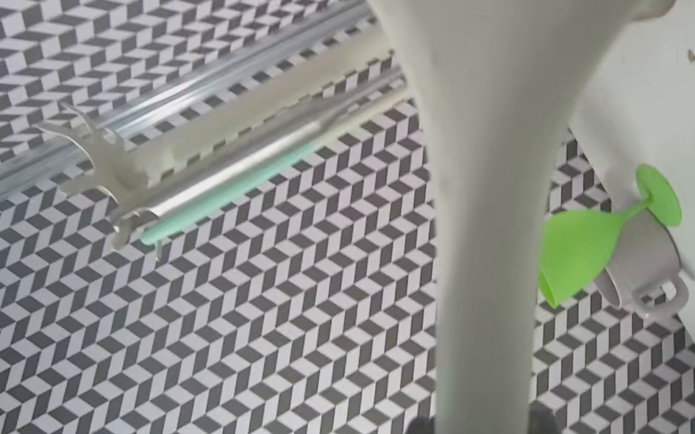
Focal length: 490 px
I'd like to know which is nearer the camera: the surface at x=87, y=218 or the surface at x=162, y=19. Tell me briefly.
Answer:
The surface at x=162, y=19 is nearer the lens.
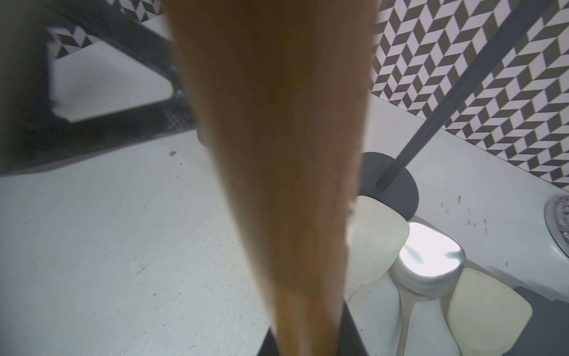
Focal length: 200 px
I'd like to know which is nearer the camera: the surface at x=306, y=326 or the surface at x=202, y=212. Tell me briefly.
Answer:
The surface at x=306, y=326 is nearer the lens.
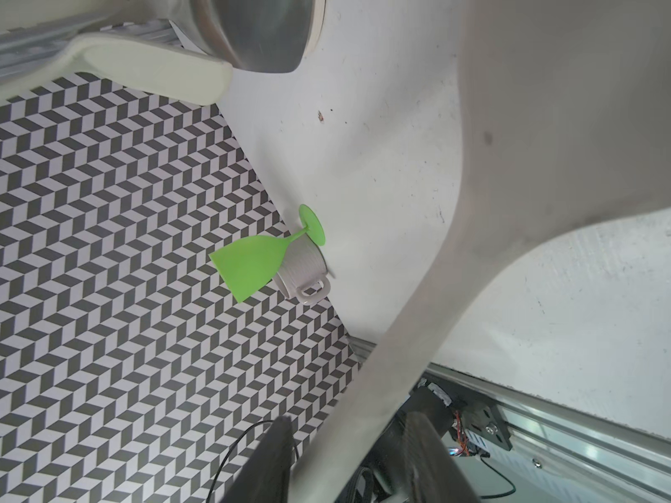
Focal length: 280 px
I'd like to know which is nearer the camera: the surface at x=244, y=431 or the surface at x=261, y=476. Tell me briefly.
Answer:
The surface at x=261, y=476 is nearer the lens.
